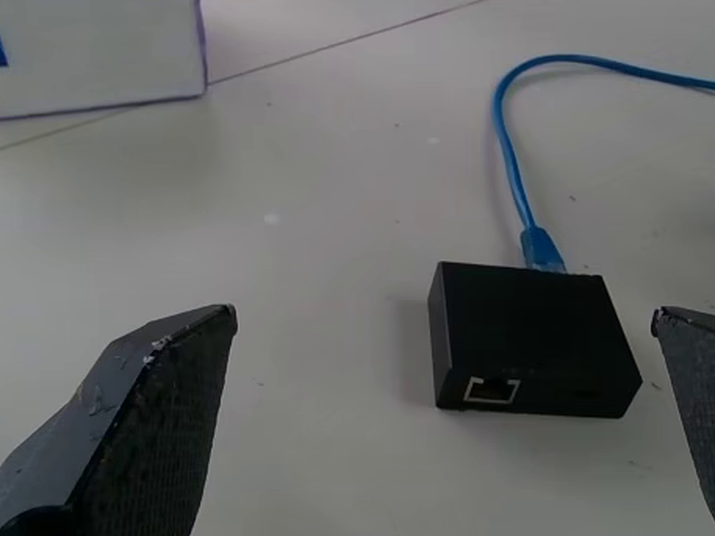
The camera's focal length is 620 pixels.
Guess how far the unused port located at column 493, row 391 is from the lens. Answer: The unused port located at column 493, row 391 is at a depth of 16.0 cm.
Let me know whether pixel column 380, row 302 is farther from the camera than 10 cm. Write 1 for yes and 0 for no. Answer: 1
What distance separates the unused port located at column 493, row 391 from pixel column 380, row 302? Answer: The straight-line distance between the unused port located at column 493, row 391 and pixel column 380, row 302 is 4.5 cm.
